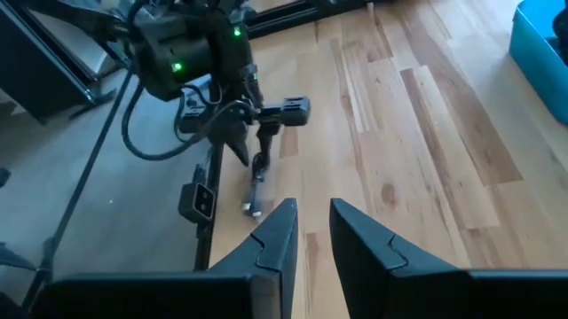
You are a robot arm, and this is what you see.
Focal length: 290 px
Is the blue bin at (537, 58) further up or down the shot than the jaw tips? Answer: The blue bin at (537, 58) is further up in the shot.
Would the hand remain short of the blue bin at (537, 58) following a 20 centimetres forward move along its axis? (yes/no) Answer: Yes.
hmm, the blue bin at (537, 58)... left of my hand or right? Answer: I'm going with right.
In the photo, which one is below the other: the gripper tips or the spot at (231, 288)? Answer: In the photo, the spot at (231, 288) is below the gripper tips.
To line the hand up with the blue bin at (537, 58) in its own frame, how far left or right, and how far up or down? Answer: Move the gripper 31.4 centimetres to the right and 4.9 centimetres up.
